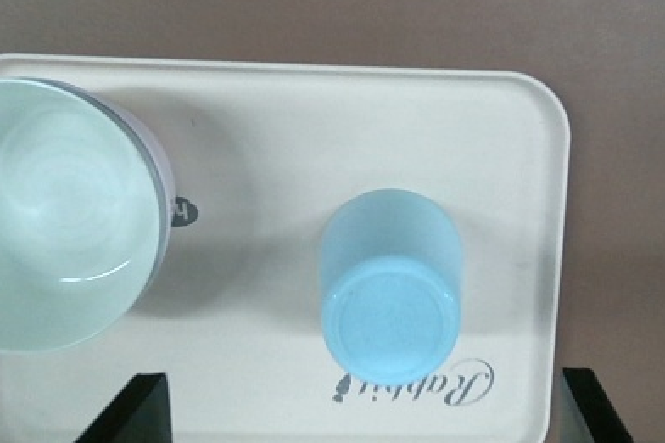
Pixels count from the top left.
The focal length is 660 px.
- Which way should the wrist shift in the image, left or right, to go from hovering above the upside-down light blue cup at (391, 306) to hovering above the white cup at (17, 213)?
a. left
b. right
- a. left
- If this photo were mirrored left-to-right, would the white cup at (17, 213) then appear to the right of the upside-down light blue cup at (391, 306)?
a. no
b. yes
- b. yes
